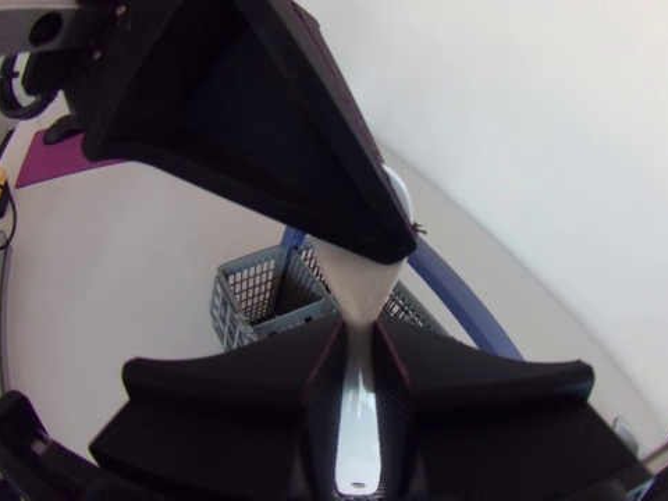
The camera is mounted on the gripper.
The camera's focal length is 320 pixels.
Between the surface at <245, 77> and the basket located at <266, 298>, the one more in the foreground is the surface at <245, 77>.
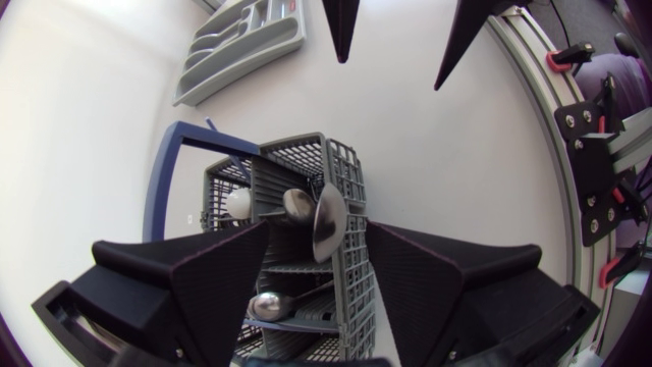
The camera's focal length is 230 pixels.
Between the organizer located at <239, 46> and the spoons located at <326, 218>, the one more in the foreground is the spoons.
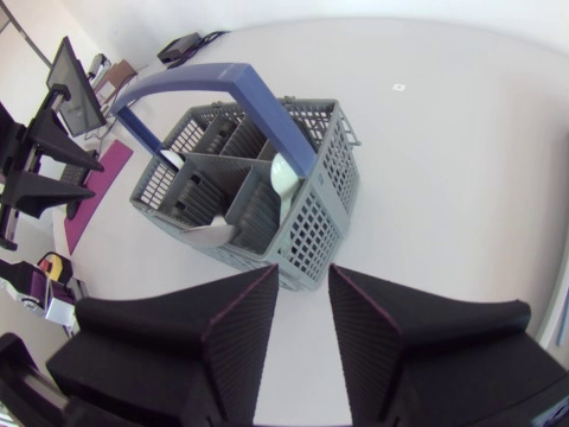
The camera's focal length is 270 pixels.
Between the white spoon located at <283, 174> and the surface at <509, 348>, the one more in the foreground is the surface at <509, 348>.
